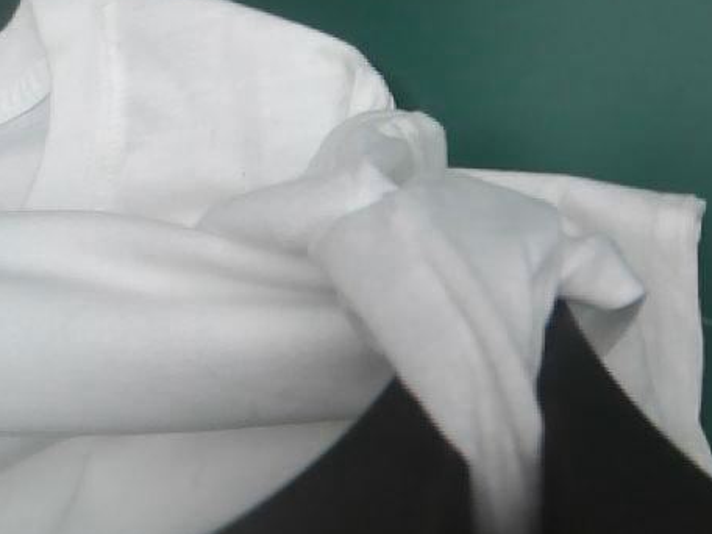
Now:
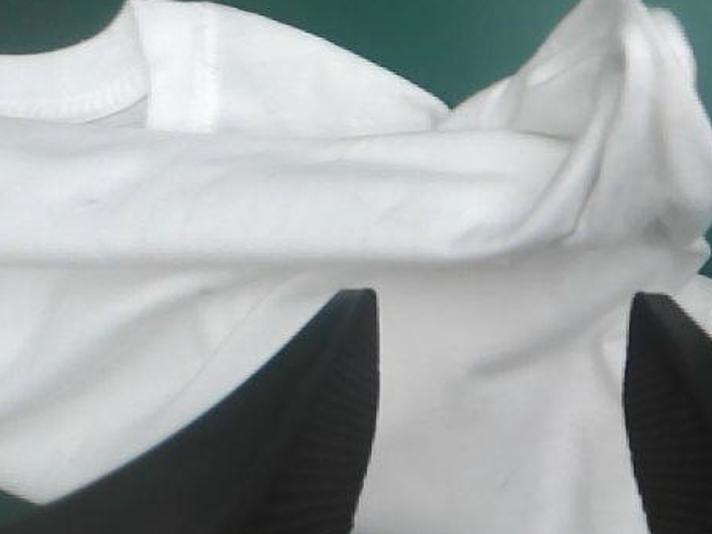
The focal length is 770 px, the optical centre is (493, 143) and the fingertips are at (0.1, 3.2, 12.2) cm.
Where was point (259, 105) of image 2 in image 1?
[170, 77]
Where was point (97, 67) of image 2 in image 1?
[2, 67]
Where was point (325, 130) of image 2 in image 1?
[238, 95]
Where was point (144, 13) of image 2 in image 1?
[41, 1]
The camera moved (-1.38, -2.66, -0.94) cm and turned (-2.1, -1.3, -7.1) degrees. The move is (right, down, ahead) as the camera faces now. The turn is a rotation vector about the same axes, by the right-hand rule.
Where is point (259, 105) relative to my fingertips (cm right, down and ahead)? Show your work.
Same point in image 1: (170, 77)
Lens distortion: small
Corrected for the turn = (170, 77) rotated by (2.1, 1.3, 7.1) degrees = (201, 11)
Disparity in y = 11 − 105 = -94 px
Pixels from centre = 11 − 143 = -132 px
Depth = (focal length × move down − pixels from centre × move ahead) ÷ disparity = (770 × (-2.66) − (-132) × (-0.94)) ÷ (-94) = (-2048.2 − 124.08) ÷ (-94) = -2172.28 ÷ (-94) = 23.1 cm
Right of the camera = (x − centre x) × depth ÷ focal length = (259 − 493) × 23.1 ÷ 770 = -7.0 cm
Down from the camera = (y − centre y) × depth ÷ focal length = (105 − 143) × 23.1 ÷ 770 = -1.1 cm
From the fingertips = (right, down, depth) − fingertips = (-7.0, -1.1, 23.1) − (0.1, 3.2, 12.2) = (-7.1, -4.3, 10.9) cm
Between the fingers? no
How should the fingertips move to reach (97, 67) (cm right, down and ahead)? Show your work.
Same point in image 1: (2, 67)
Lens distortion: small
Corrected for the turn = (2, 67) rotated by (2.1, 1.3, 7.1) degrees = (38, -19)
Disparity in y = -19 − 67 = -86 px
Pixels from centre = -19 − 143 = -162 px
Depth = (focal length × move down − pixels from centre × move ahead) ÷ disparity = (770 × (-2.66) − (-162) × (-0.94)) ÷ (-86) = (-2048.2 − 152.28) ÷ (-86) = -2200.48 ÷ (-86) = 25.6 cm
Right of the camera ≈ -13.0 cm
Down from the camera ≈ -2.5 cm
From the fingertips = (right, down, depth) − fingertips = (-13.0, -2.5, 25.6) − (0.1, 3.2, 12.2) = (-13.1, -5.7, 13.4) cm
Between the fingers? no
